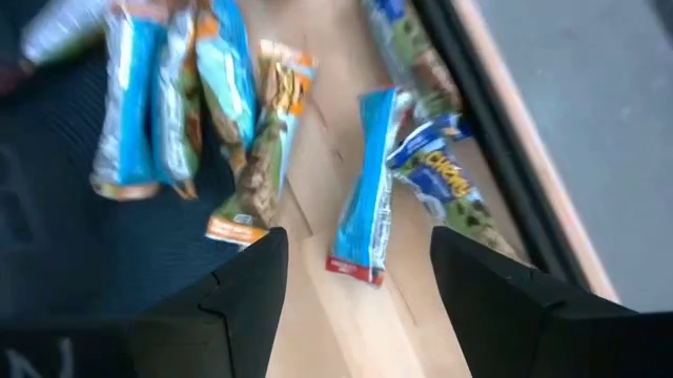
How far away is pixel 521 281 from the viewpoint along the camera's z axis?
7.0 cm

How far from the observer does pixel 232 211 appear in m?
0.208

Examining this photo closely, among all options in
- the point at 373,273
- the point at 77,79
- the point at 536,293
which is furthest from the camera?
the point at 77,79

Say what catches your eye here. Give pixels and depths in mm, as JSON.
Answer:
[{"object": "light blue foil-wrapped bar", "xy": [362, 184], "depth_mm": 204}, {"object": "orange-ended bar", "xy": [258, 158], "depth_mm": 208}]

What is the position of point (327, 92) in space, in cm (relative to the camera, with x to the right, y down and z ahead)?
(-0.5, -6.5, 23.6)

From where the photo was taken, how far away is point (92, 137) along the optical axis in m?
0.230

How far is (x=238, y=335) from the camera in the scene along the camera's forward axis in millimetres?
63

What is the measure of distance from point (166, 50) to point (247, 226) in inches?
4.72

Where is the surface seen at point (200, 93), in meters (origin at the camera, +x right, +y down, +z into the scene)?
(-0.087, -0.061, 0.223)

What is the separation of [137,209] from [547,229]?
0.266 m

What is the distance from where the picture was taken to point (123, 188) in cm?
21.7

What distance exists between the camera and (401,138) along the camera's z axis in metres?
0.219

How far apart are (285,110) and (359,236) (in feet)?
0.293

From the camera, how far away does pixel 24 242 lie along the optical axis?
8.92 inches

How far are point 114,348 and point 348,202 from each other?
0.184 meters

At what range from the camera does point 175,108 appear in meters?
0.209

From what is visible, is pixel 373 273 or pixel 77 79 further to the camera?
pixel 77 79

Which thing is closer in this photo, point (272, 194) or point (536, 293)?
point (536, 293)
